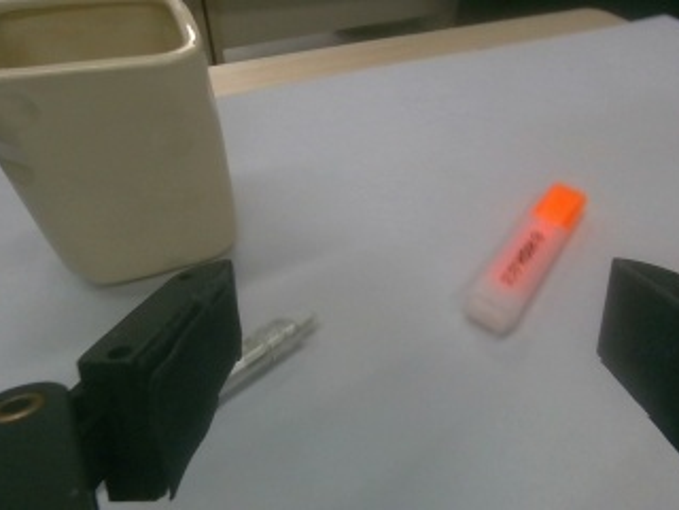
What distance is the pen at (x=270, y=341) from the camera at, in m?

0.202

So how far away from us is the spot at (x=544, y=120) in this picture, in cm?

34.8

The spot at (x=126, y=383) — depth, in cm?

6.4

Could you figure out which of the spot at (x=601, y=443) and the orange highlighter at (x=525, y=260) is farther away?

orange highlighter at (x=525, y=260)

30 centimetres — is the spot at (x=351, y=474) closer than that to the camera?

yes

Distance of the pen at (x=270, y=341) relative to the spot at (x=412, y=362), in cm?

6.3

